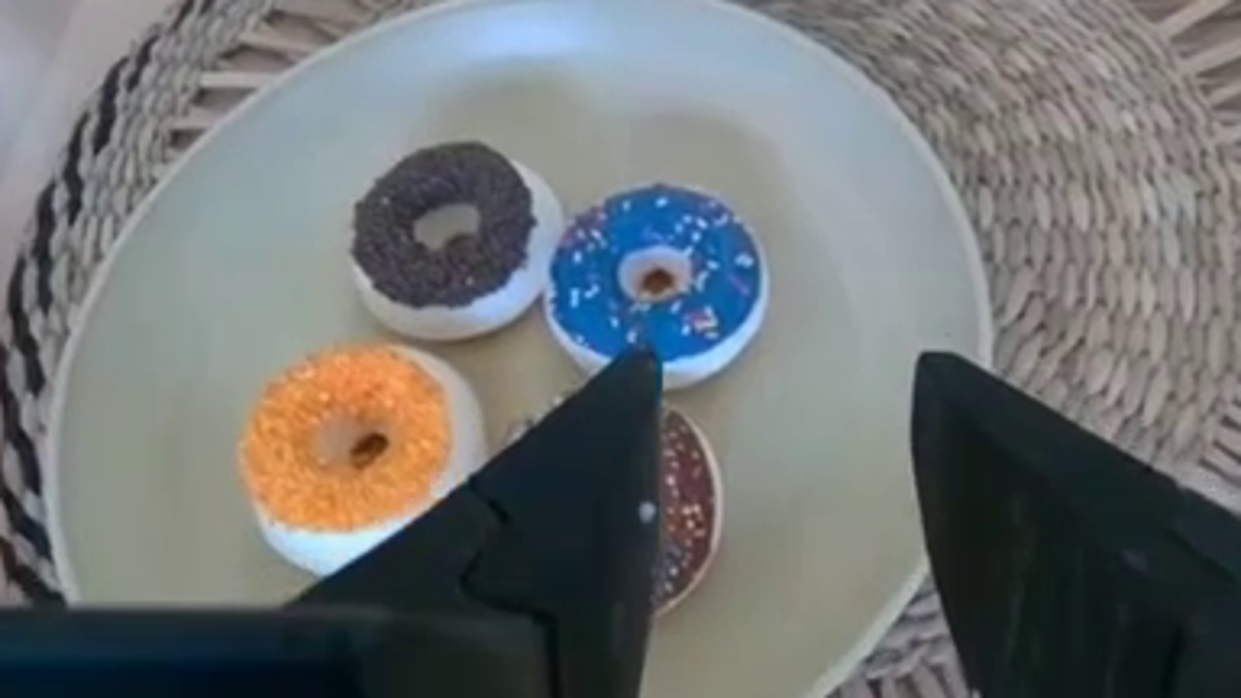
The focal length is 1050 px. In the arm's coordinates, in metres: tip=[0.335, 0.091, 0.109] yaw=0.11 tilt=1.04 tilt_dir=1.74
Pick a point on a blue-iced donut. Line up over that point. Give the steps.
Blue-iced donut: pixel (657, 263)
Going straight down, the gripper lands at: (807, 679)
Gap right in the image ≈ -0.026 m
Gap up in the image ≈ 0.088 m
Image right, in the arm's axes = (cos(yaw), sin(yaw)) = (cos(0.11), sin(0.11)) = (0.994, 0.110)
Image up, in the arm's axes = (-sin(yaw), cos(yaw)) = (-0.110, 0.994)
Move = gap right × image right + gap up × image up = -0.026 × (0.994, 0.110) + 0.088 × (-0.110, 0.994) = (-0.036, 0.085) m
Target = tip + move = (0.335, 0.091) + (-0.036, 0.085) = (0.299, 0.176) m
Distance to move = √((-0.036)² + 0.085²) = 0.092 m
Lined up before moving (within 0.02 m)? 0.092 ≥ 0.02, so no
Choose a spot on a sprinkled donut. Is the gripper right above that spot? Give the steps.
Sprinkled donut: pixel (360, 447)
Going straight down, the gripper lands at: (807, 679)
Gap right in the image ≈ -0.090 m
Gap up in the image ≈ 0.051 m
Image right, in the arm's axes = (cos(yaw), sin(yaw)) = (cos(0.11), sin(0.11)) = (0.994, 0.110)
Image up, in the arm's axes = (-sin(yaw), cos(yaw)) = (-0.110, 0.994)
Move = gap right × image right + gap up × image up = -0.090 × (0.994, 0.110) + 0.051 × (-0.110, 0.994) = (-0.095, 0.041) m
Target = tip + move = (0.335, 0.091) + (-0.095, 0.041) = (0.240, 0.132) m
Distance to move = √((-0.095)² + 0.041²) = 0.103 m
Lined up (within 0.02 m)? 0.103 ≥ 0.02, so no
